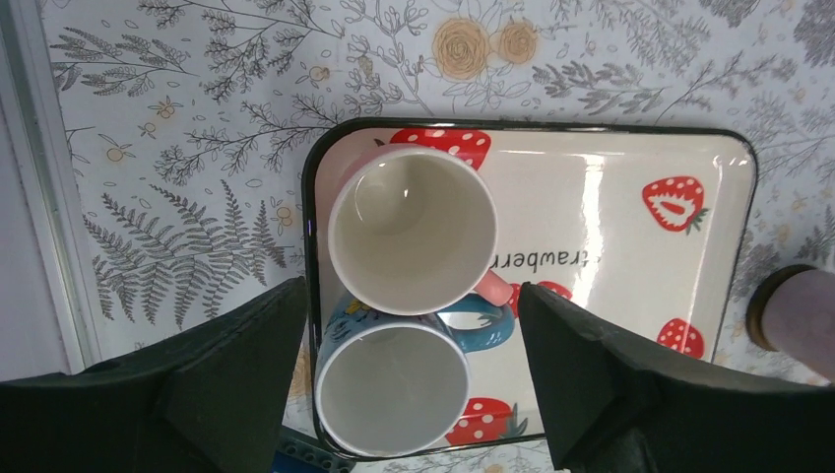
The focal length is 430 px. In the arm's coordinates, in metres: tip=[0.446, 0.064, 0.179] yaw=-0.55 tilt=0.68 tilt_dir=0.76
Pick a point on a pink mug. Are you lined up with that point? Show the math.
Pink mug: pixel (412, 230)
Where the gripper would land if lowered vertically: (371, 221)
Error right in the picture ≈ 0.027 m
Error up in the picture ≈ -0.006 m
Picture right, in the arm's axes = (cos(yaw), sin(yaw)) = (cos(-0.55), sin(-0.55)) = (0.853, -0.523)
Picture up, in the arm's axes = (-sin(yaw), cos(yaw)) = (0.523, 0.853)
Move = error right × picture right + error up × picture up = 0.027 × (0.853, -0.523) + (-0.006) × (0.523, 0.853) = (0.020, -0.019) m
Target = tip + move = (0.446, 0.064) + (0.020, -0.019) = (0.466, 0.045) m
Length of the move = √(0.020² + (-0.019)²) = 0.028 m
Lined up (within 0.02 m)? 0.028 ≥ 0.02, so no
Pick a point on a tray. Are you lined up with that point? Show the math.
Tray: pixel (630, 237)
Where the gripper would land if lowered vertically: (371, 221)
Error right in the picture ≈ 0.213 m
Error up in the picture ≈ -0.022 m
Picture right, in the arm's axes = (cos(yaw), sin(yaw)) = (cos(-0.55), sin(-0.55)) = (0.853, -0.523)
Picture up, in the arm's axes = (-sin(yaw), cos(yaw)) = (0.523, 0.853)
Move = error right × picture right + error up × picture up = 0.213 × (0.853, -0.523) + (-0.022) × (0.523, 0.853) = (0.170, -0.130) m
Target = tip + move = (0.446, 0.064) + (0.170, -0.130) = (0.616, -0.066) m
Length of the move = √(0.170² + (-0.130)²) = 0.214 m
Lined up (within 0.02 m)? 0.214 ≥ 0.02, so no
